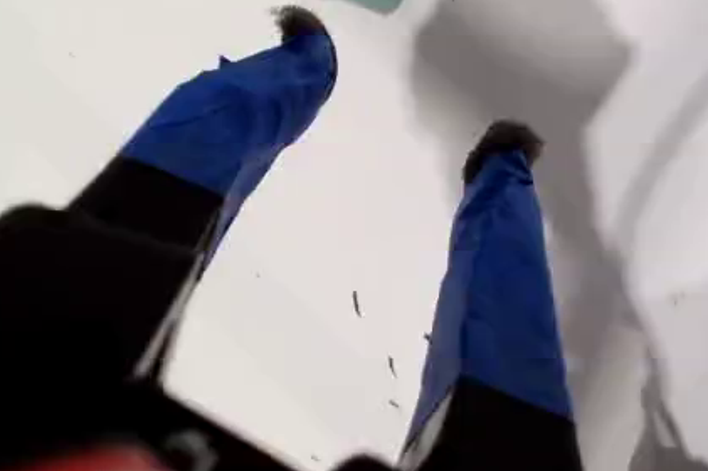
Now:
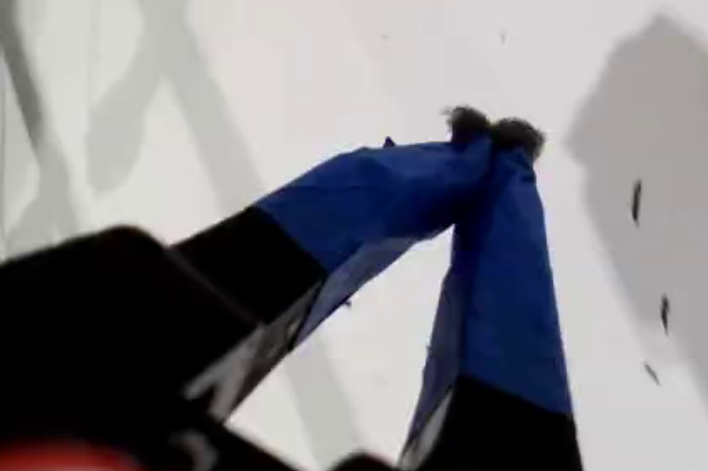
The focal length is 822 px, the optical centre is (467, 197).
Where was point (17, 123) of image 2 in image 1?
out of view
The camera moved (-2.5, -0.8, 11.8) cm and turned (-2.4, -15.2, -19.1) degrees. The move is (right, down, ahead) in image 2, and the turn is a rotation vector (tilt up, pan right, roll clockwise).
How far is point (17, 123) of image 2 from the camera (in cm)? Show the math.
Match in image 1: out of view, so can't triangulate
Estimated depth ≈ 43.7 cm
